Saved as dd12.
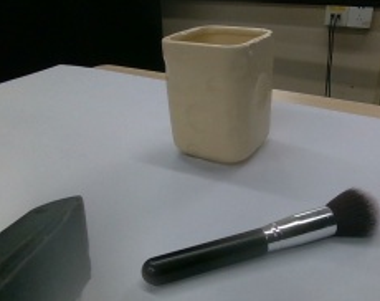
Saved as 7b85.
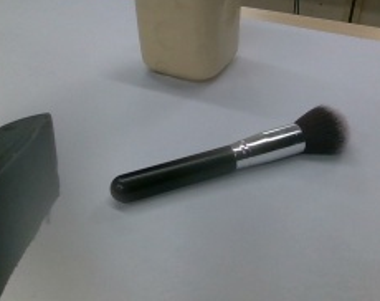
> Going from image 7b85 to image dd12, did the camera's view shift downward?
no
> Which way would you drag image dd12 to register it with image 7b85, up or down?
up
